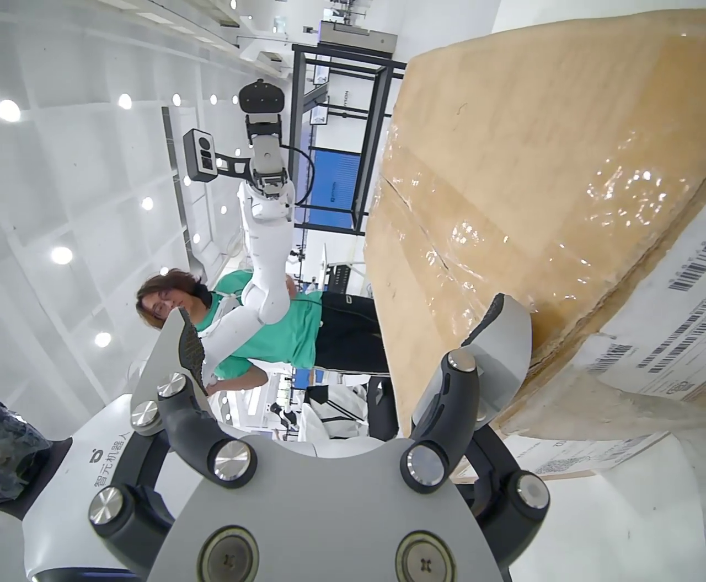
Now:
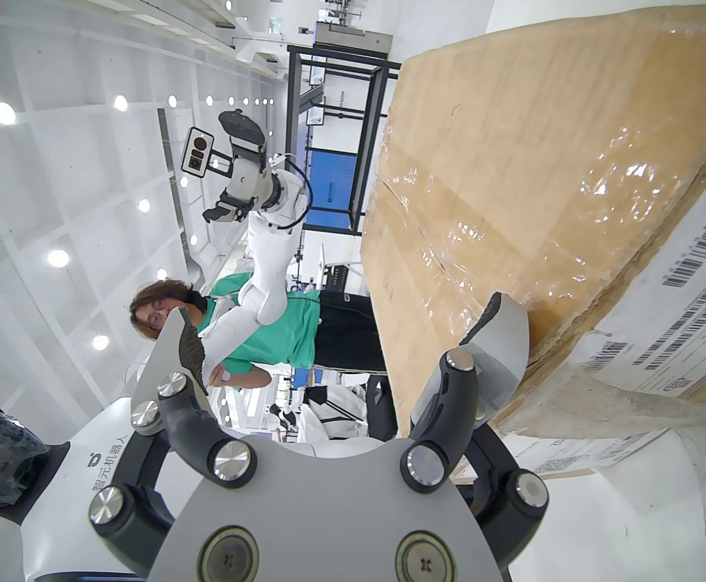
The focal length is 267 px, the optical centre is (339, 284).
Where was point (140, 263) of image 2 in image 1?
[144, 261]
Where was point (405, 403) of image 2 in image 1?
[407, 403]
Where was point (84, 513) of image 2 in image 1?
[84, 512]
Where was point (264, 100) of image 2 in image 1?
hidden
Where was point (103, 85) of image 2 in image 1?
[108, 83]
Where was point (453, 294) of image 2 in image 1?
[456, 294]
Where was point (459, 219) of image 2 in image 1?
[463, 219]
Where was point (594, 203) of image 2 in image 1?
[601, 205]
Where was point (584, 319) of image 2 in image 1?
[588, 321]
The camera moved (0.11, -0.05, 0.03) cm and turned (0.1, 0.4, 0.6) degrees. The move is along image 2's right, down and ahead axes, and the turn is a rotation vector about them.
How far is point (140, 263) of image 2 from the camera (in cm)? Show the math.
In image 1: (144, 261)
Lens distortion: small
Corrected for the turn = (144, 261) rotated by (-0.1, -0.4, -0.6) degrees = (141, 263)
Parallax in x = 141 - 140 = 1 px, too small to triangulate
Estimated depth ≈ 381.8 cm
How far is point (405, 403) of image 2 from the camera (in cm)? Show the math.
In image 1: (407, 403)
Lens distortion: small
Corrected for the turn = (407, 403) rotated by (-0.1, -0.4, -0.6) degrees = (406, 403)
Parallax in x = 406 - 405 = 1 px, too small to triangulate
Estimated depth ≈ 18.9 cm
